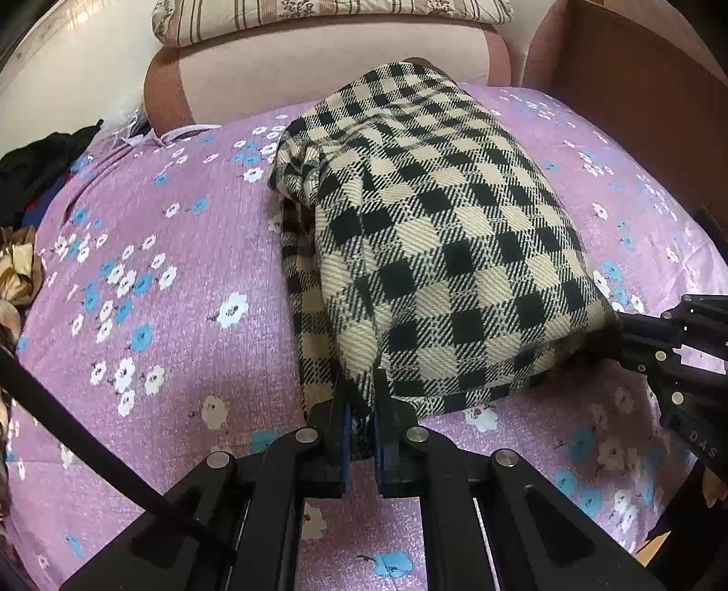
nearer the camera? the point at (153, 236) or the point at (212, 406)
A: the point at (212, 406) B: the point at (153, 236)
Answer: A
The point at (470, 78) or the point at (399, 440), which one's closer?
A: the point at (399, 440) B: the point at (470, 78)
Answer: A
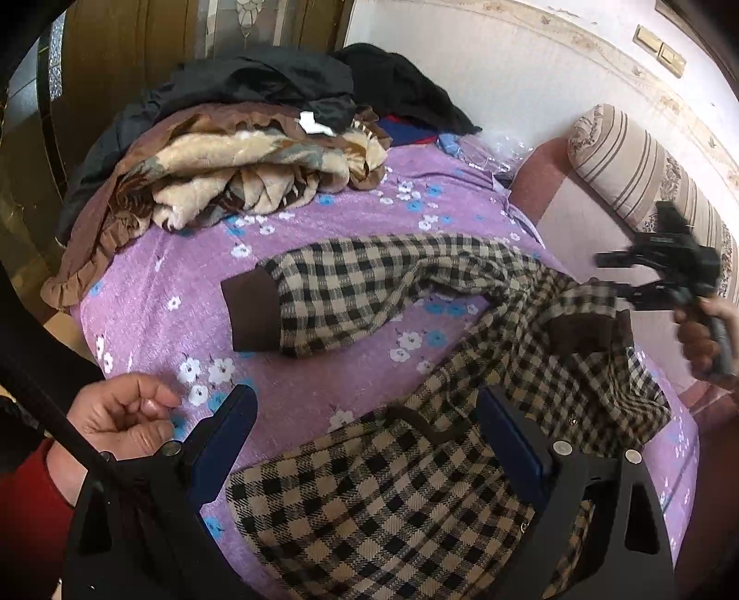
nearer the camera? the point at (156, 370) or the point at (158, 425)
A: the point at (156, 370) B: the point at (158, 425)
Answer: B
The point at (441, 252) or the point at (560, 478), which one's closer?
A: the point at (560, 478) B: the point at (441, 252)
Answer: A
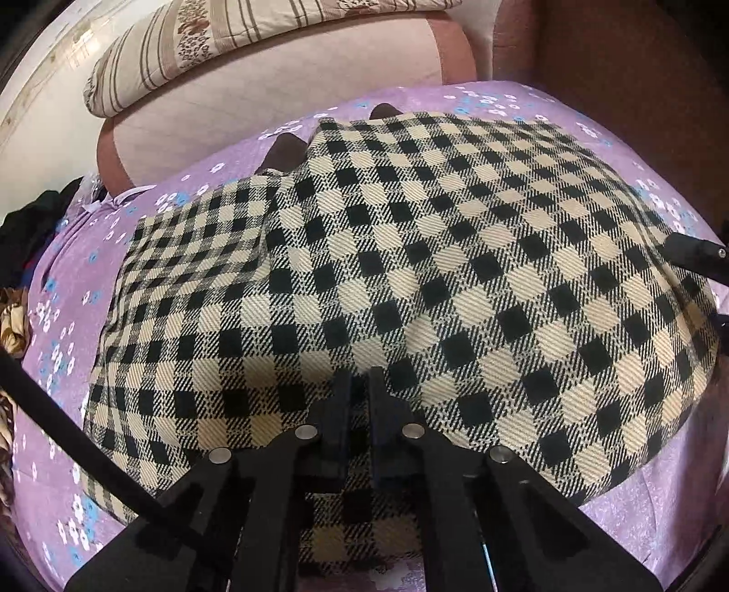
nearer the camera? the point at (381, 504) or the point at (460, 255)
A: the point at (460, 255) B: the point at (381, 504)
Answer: B
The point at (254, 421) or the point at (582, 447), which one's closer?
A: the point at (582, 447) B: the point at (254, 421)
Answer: A
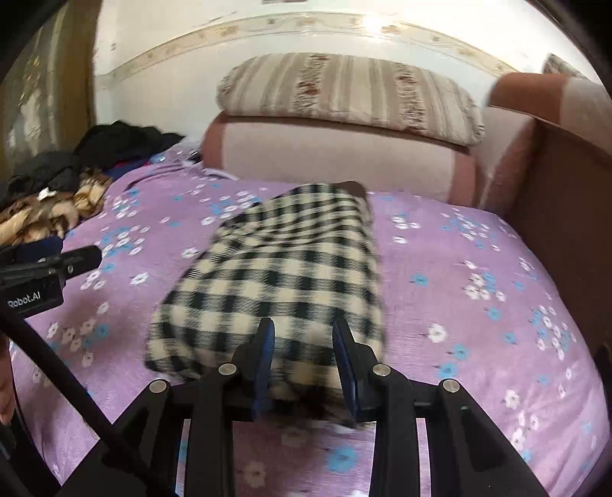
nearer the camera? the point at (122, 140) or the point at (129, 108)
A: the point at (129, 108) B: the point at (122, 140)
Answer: B
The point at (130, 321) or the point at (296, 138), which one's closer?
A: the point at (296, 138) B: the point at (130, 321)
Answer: B
